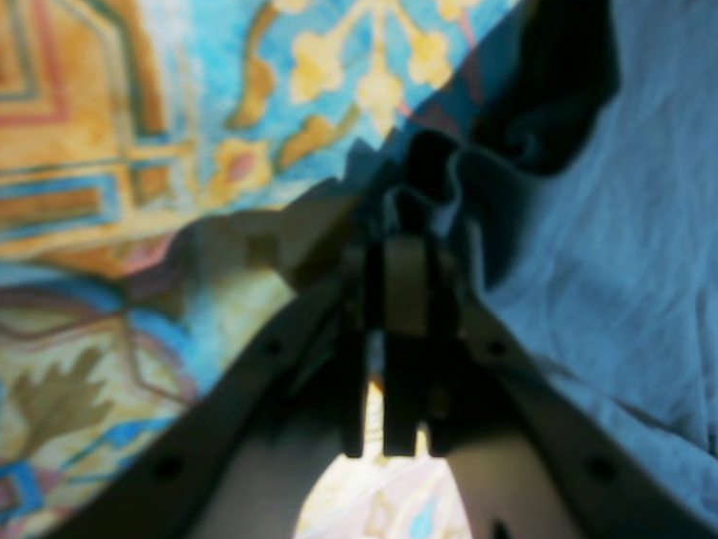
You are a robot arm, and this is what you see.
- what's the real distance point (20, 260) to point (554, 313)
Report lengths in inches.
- 5.4 inches
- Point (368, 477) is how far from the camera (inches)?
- 6.0 inches
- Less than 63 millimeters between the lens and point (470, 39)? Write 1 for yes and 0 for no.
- 0
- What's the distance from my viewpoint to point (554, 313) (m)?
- 0.161 meters
